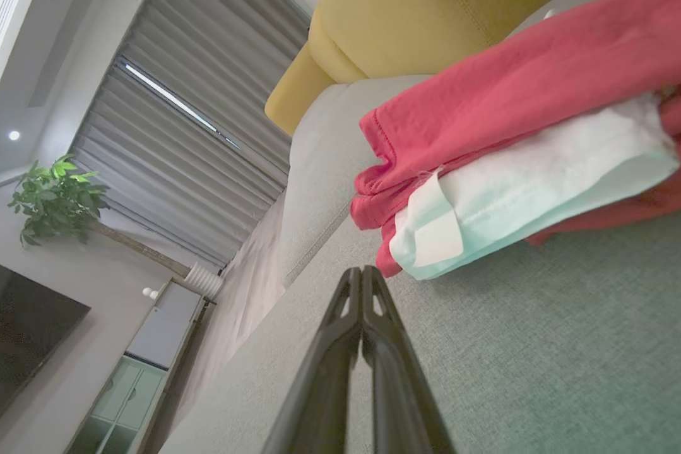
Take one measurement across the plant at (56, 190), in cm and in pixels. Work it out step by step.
True span ≈ 68.1 cm
Edge pixels: (55, 161), (59, 237)
Span in the image = √((59 − 55)² + (237 − 161)²) = 76 px
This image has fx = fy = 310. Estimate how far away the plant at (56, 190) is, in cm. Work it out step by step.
Depth = focal length × true span ÷ span in the image = 310 × 68.1 ÷ 76 = 277.8 cm
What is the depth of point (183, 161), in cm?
344.0
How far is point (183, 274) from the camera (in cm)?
327.0
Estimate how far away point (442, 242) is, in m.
0.155
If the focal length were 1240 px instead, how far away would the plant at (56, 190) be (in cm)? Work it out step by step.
Depth = focal length × true span ÷ span in the image = 1240 × 68.1 ÷ 76 = 1111.1 cm
